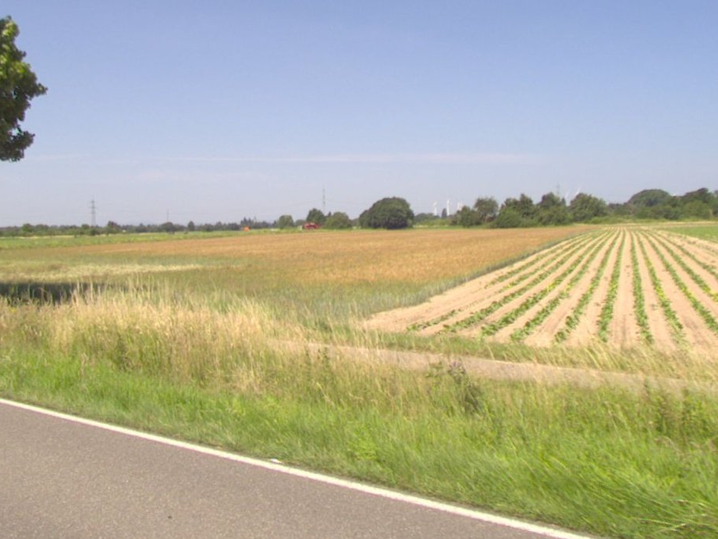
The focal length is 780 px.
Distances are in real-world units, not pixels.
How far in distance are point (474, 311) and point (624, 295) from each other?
25.8ft

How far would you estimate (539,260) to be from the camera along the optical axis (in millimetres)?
51219

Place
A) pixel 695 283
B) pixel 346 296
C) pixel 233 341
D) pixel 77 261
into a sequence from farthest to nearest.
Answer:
pixel 77 261 → pixel 695 283 → pixel 346 296 → pixel 233 341

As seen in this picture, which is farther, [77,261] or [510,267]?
[77,261]

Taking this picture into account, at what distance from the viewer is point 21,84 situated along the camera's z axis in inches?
834

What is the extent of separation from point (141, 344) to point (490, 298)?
20119 mm

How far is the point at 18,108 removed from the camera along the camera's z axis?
21585 millimetres

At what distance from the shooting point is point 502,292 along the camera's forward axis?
31840mm

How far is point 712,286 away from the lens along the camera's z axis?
107 ft

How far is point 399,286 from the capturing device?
27.6 meters

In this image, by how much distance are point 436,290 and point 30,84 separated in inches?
615

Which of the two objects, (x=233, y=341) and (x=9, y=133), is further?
(x=9, y=133)

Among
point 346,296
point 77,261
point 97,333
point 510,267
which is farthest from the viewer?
point 77,261

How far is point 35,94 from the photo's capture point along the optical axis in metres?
21.2

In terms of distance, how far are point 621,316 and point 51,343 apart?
1617 cm

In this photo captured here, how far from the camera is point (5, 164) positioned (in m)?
22.5

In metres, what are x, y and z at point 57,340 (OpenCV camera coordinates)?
(-4.22, 0.97, 10.53)

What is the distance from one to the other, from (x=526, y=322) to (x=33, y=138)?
1480 cm

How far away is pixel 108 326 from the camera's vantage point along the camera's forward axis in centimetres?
1001

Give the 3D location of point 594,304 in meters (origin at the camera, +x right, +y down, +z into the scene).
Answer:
(7.47, 1.05, 26.25)

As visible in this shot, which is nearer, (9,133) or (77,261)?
(9,133)

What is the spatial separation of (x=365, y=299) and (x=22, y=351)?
15.2 meters

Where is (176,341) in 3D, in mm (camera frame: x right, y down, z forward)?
(-2277, 874, 9542)
